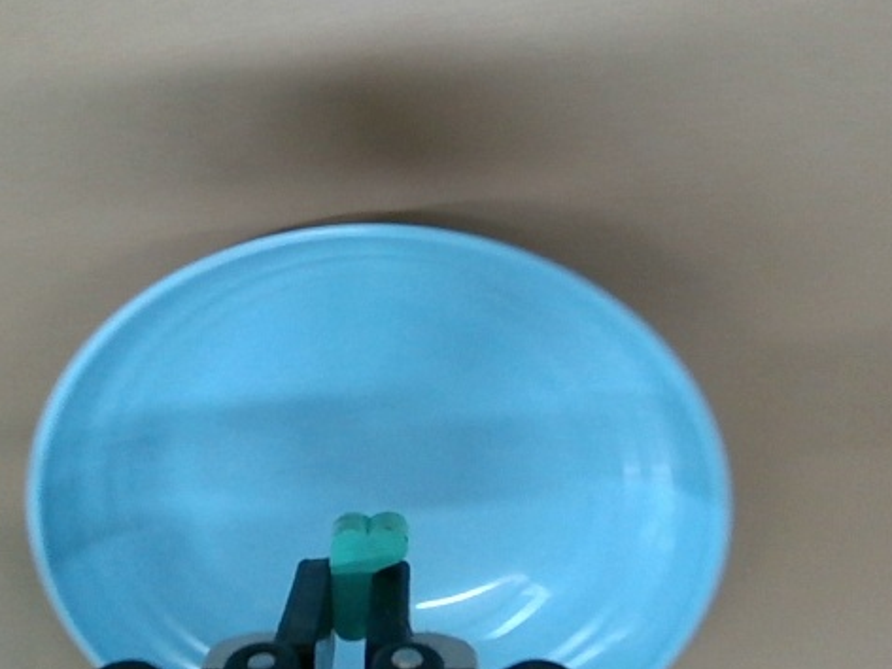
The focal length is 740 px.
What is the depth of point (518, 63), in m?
0.181
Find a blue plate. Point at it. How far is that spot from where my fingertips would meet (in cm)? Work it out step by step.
Where the fingertips would meet: pixel (351, 602), depth ≈ 16.4 cm
Blue plate: pixel (312, 375), depth ≈ 20.8 cm
Forward = object depth - fingertip depth = 20.8 - 16.4 = 4.4 cm
Right of the fingertips ≈ -1.4 cm
Down from the fingertips ≈ -4.8 cm
Distance = √(forward² + right² + down²) = √(4.4² + (-1.4)² + (-4.8)²) = 6.7 cm
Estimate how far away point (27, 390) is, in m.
0.218
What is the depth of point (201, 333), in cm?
19.8
